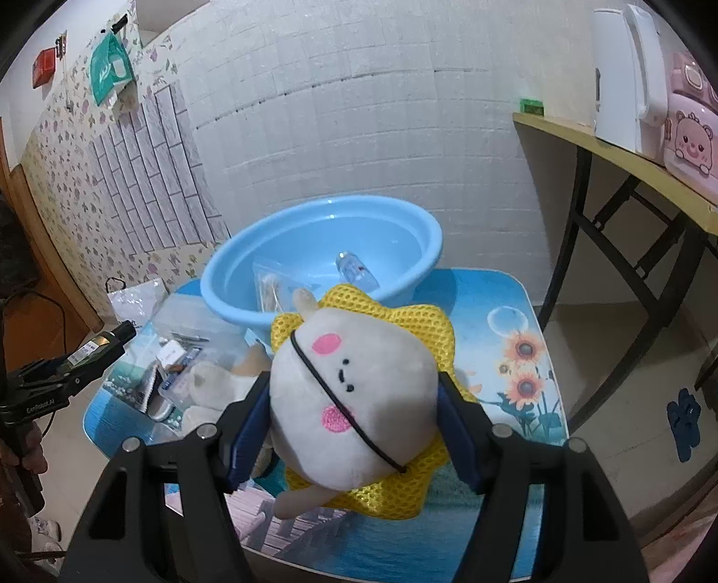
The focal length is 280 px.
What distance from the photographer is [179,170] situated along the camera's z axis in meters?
0.718

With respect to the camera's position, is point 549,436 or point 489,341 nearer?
point 549,436

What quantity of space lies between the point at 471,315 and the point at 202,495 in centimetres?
29.7

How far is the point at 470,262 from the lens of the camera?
2.696ft

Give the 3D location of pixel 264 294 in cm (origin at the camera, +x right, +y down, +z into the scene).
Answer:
(-11.6, 0.3, 32.8)

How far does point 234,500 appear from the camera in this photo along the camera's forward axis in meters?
0.162

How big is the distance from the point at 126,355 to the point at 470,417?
48.6cm

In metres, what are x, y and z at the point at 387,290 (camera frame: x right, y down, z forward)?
(0.020, -0.001, 0.195)

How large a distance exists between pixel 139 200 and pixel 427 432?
3.931ft

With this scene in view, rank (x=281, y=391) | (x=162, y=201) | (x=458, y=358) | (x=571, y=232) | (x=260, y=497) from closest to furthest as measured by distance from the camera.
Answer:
(x=281, y=391) → (x=260, y=497) → (x=458, y=358) → (x=571, y=232) → (x=162, y=201)

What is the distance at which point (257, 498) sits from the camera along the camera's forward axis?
0.539 ft

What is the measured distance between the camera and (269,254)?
1.191 ft

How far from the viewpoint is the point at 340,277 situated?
14.81 inches

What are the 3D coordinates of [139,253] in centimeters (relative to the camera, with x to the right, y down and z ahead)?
(-98.9, -18.3, 96.7)

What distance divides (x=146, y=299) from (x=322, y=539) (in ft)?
4.249

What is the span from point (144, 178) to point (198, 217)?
29.4 centimetres

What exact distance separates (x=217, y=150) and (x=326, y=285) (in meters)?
0.633

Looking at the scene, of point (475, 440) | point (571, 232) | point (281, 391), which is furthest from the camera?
point (571, 232)

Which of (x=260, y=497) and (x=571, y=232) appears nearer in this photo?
(x=260, y=497)

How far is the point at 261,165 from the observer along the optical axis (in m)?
0.703

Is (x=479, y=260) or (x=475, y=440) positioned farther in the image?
(x=479, y=260)

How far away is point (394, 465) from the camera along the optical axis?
8.8cm

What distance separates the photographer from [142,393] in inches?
8.82
